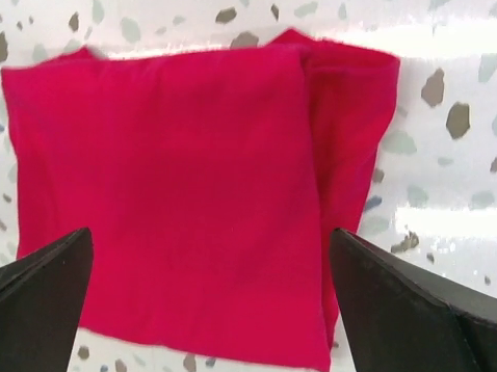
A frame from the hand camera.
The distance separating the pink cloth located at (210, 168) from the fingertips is 10.9 cm.
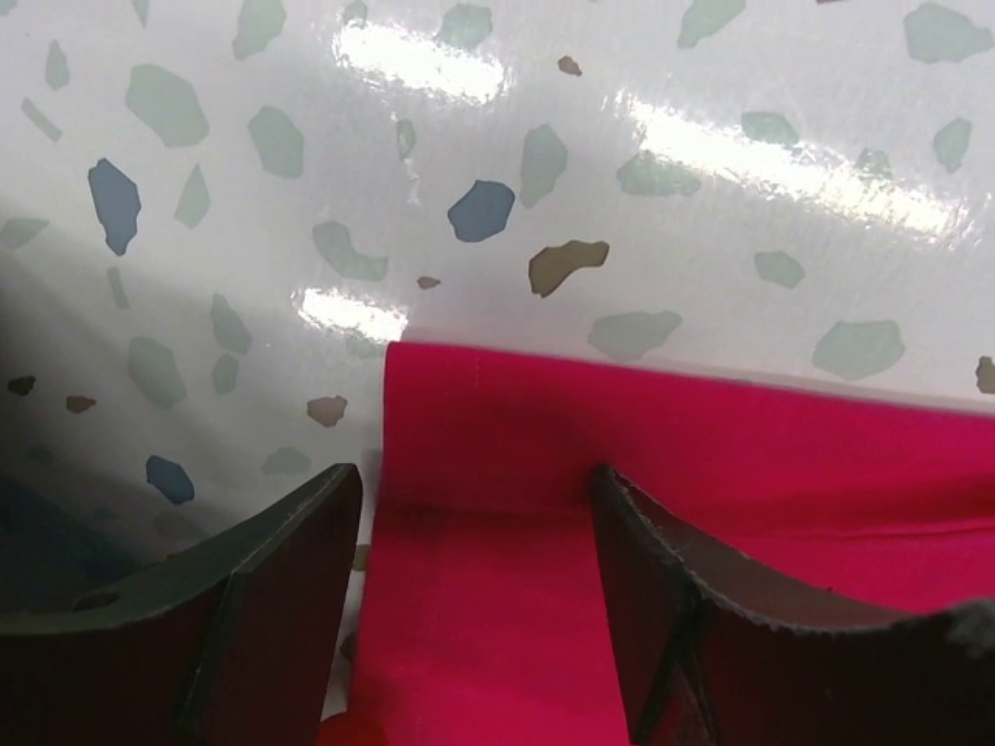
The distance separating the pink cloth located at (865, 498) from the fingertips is 9.4 cm.
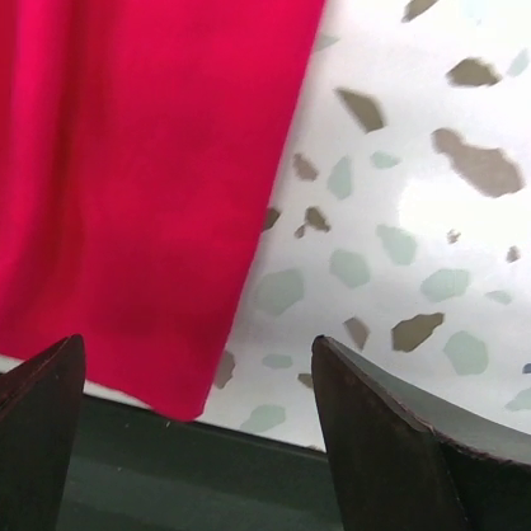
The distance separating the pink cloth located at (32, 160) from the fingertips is 8.2 cm.
